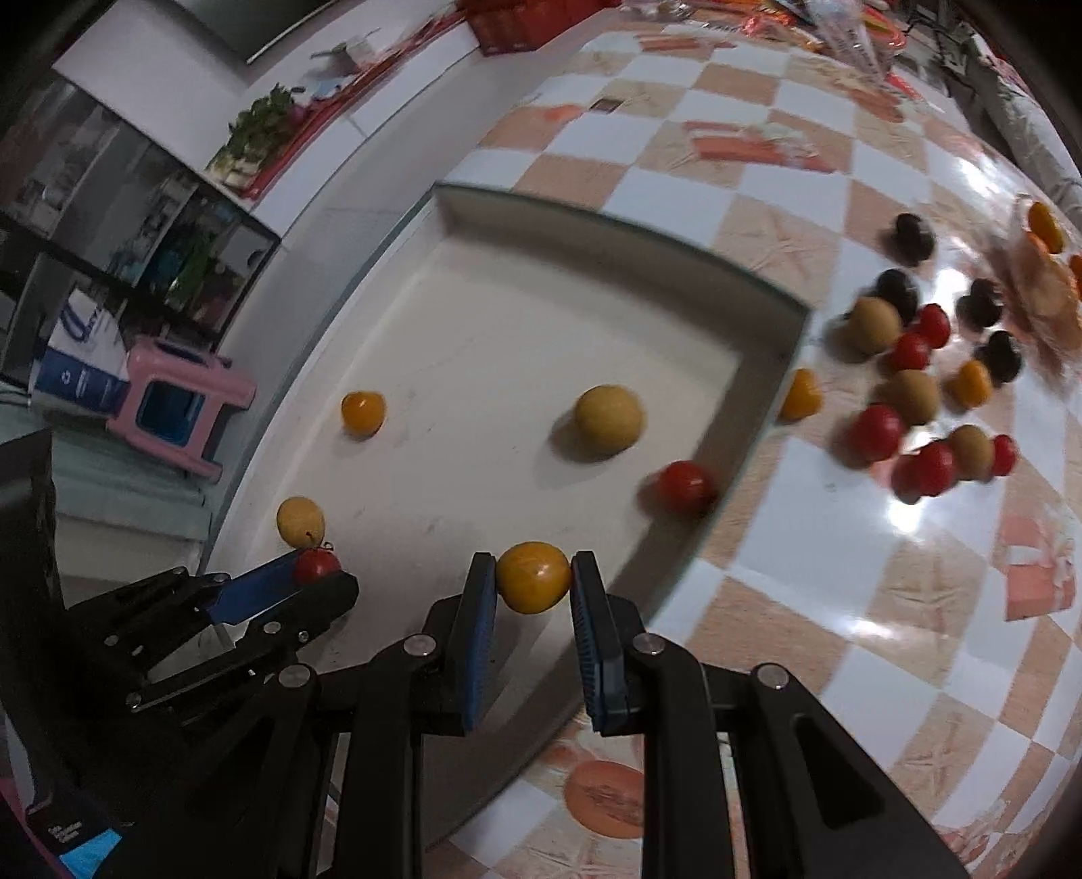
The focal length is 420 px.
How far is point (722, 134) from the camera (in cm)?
18.9
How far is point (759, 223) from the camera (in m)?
0.170
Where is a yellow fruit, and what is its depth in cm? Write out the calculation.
Position in the image: (531, 572)
Edge pixels: (533, 541), (533, 613)
Apparent size = 613 - 541 = 72 px
Physical size ≈ 2.0 cm
Depth = focal length × physical size / apparent size = 420 × 2.0 / 72 = 11.7 cm
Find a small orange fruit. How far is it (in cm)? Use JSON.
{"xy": [362, 407], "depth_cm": 19.0}
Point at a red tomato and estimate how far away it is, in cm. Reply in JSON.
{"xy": [685, 486], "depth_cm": 13.9}
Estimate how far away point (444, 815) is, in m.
0.149
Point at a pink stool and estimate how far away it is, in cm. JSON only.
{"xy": [178, 392], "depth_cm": 100.1}
